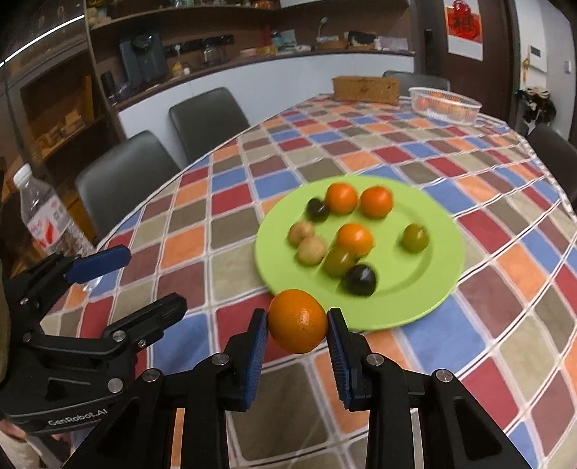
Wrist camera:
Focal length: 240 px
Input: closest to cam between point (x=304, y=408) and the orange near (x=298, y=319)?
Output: orange near (x=298, y=319)
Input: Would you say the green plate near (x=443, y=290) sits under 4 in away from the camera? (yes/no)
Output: no
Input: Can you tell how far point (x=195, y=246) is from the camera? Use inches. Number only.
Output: 11.6
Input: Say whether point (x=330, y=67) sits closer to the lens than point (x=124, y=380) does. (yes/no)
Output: no
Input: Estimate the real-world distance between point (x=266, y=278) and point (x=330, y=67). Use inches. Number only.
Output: 77.7
